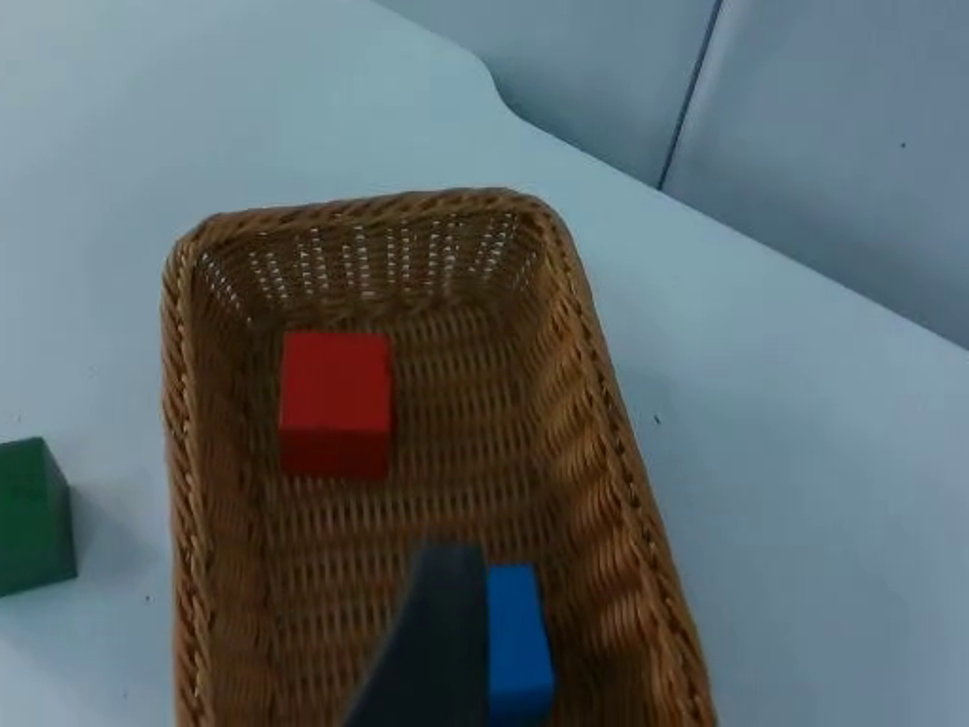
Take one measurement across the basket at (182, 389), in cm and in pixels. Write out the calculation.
Actual size ≈ 19.8 cm
Opposite edges: (168, 475), (641, 454)
Size in the image = √((641 − 168)² + (475 − 454)²) = 473 px
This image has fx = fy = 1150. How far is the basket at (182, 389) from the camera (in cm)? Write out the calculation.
Distance from the camera = focal length × actual size / size in the image = 1150 × 19.8 / 473 = 48.1 cm
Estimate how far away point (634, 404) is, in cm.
57.4
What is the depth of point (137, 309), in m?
0.601
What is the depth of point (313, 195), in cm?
64.7
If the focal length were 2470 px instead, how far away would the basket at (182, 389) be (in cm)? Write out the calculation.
Distance from the camera = focal length × actual size / size in the image = 2470 × 19.8 / 473 = 103.4 cm
